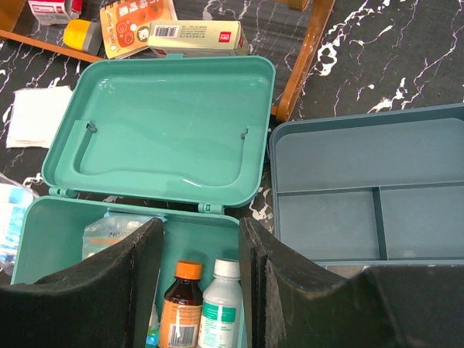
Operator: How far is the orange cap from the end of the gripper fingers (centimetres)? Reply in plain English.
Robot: The orange cap is located 19.1 cm from the end effector's fingertips.
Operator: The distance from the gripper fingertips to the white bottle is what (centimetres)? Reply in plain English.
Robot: From the end effector fingertips to the white bottle it is 19.0 cm.
